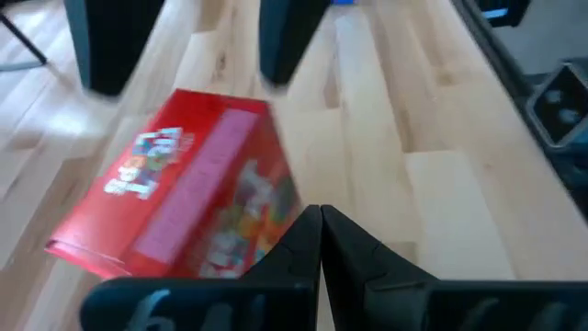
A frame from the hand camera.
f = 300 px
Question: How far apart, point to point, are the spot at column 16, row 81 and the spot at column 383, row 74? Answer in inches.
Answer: About 18.2in.

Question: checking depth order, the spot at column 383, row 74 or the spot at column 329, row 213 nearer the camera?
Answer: The spot at column 329, row 213.

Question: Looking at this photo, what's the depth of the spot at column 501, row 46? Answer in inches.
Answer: About 10.9in.

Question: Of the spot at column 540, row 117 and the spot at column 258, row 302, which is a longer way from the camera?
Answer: The spot at column 540, row 117.

